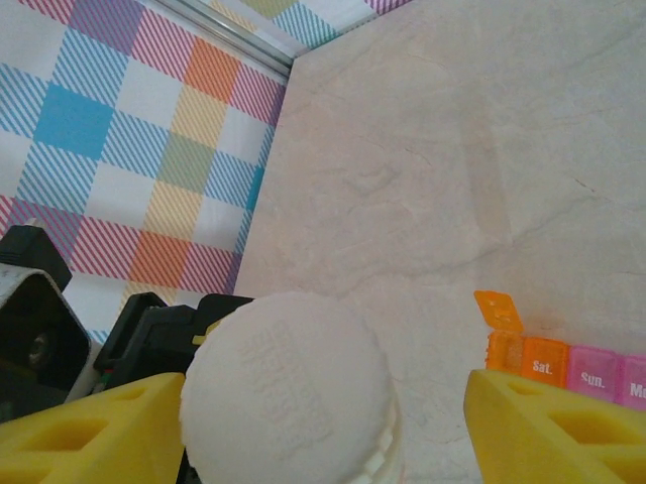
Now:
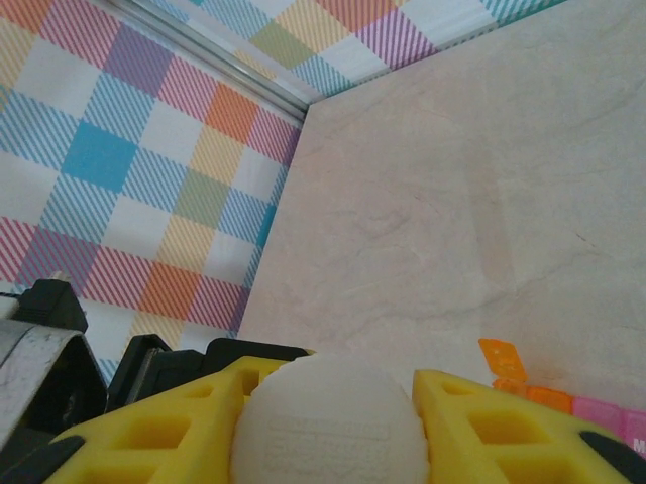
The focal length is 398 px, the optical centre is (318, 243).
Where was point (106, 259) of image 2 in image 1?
[91, 230]
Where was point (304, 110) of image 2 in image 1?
[288, 65]
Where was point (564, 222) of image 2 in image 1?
[562, 167]
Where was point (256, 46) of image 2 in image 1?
out of view
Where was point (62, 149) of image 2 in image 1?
[32, 115]
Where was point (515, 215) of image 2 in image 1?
[510, 163]
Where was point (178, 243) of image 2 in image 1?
[164, 210]
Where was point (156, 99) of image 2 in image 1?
[130, 57]
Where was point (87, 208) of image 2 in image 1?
[66, 177]
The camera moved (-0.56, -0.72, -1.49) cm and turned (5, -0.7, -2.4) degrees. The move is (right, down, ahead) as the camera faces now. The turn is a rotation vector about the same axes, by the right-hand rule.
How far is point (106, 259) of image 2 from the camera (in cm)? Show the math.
Match in image 1: (91, 230)
Lens distortion: small
Without the rotation = (91, 230) rotated by (-5, 0.7, 2.4) degrees = (97, 255)
Disparity in x = 97 - 106 = -9 px, too small to triangulate
Depth by eye ≈ 64.2 cm
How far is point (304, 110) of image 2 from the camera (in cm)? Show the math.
Match in image 1: (288, 65)
Lens distortion: small
Without the rotation = (288, 65) rotated by (-5, 0.7, 2.4) degrees = (300, 104)
Disparity in y = 104 - 110 = -6 px, too small to triangulate
Depth by eye ≈ 82.5 cm
